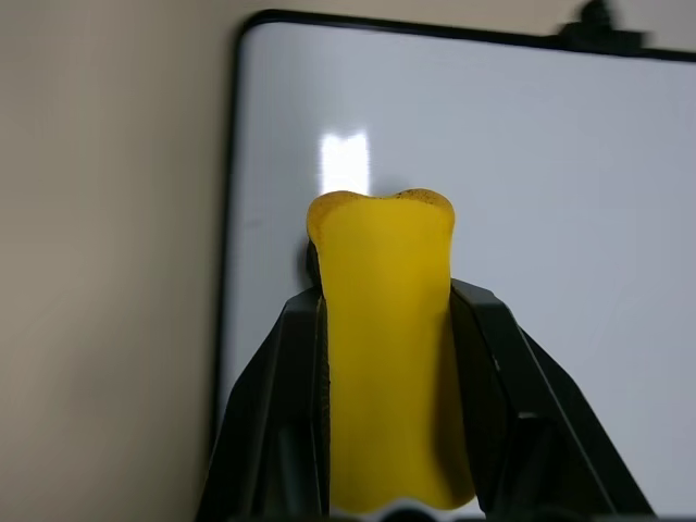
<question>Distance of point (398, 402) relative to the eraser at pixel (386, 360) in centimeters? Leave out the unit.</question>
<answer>0.9</answer>
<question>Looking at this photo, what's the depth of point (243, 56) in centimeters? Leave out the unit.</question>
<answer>12.9</answer>
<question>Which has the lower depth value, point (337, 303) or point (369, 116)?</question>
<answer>point (337, 303)</answer>
